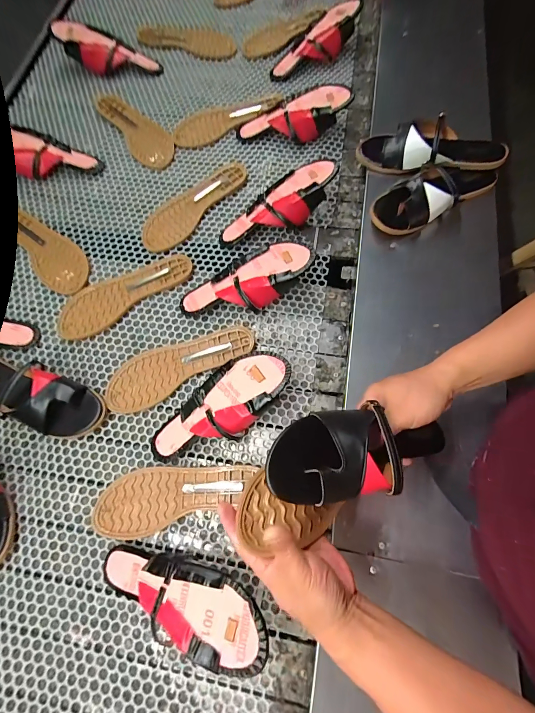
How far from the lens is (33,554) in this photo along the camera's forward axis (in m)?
0.46

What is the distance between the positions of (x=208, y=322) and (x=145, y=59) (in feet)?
2.46

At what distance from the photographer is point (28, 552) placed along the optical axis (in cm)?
45.7

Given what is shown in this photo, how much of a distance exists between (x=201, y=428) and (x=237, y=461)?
0.266 feet

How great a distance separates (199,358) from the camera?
535 mm

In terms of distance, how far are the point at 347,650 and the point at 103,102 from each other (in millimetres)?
1059

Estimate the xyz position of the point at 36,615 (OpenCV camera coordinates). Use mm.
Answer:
(-320, 359, 434)

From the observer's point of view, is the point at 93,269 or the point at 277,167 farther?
the point at 277,167

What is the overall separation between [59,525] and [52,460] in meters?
0.10

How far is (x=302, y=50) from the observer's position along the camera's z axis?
29.30 inches

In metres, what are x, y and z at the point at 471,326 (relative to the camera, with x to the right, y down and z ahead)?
(0.329, -0.048, 0.507)

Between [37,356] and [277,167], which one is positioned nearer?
[37,356]

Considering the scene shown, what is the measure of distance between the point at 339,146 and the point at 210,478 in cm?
71.7

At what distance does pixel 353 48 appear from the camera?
781mm

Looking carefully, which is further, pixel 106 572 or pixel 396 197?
pixel 396 197

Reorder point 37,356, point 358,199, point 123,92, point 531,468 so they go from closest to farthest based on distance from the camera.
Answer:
1. point 531,468
2. point 37,356
3. point 358,199
4. point 123,92

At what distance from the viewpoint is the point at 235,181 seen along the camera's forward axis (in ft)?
2.15

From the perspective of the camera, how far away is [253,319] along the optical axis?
0.56 m

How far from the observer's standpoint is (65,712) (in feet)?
1.31

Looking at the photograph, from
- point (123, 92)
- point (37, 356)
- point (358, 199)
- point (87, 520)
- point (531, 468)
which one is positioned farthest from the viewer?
point (123, 92)

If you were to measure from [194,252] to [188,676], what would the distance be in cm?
65.7

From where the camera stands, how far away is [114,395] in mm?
527

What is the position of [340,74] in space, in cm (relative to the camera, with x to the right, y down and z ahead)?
(18.0, -69.1, 77.0)
